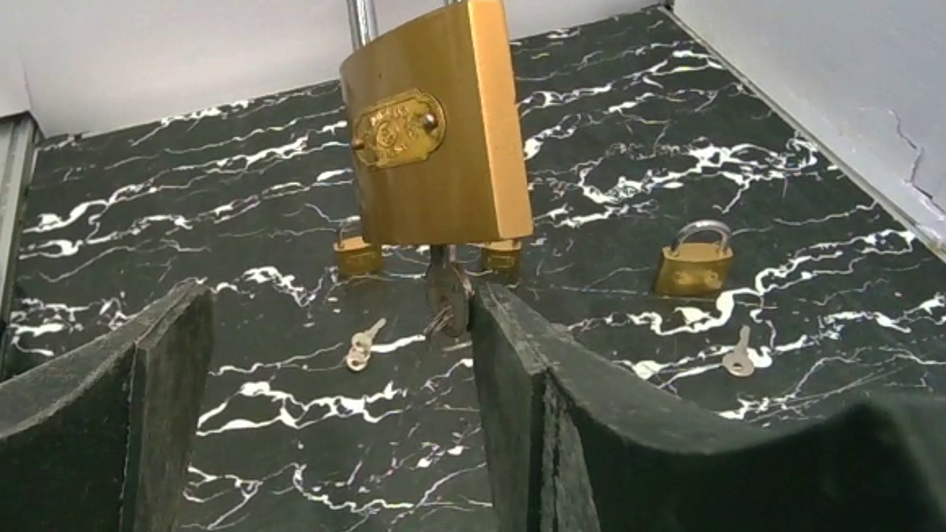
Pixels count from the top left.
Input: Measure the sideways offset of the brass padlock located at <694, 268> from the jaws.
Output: right: 238 mm
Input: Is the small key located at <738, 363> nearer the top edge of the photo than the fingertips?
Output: no
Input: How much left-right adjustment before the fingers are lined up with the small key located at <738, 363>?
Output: right: 257 mm
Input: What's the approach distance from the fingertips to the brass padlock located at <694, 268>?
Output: 209 mm
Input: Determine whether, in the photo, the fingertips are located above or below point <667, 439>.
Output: above
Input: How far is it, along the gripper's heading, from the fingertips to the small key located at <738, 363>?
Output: 145 mm
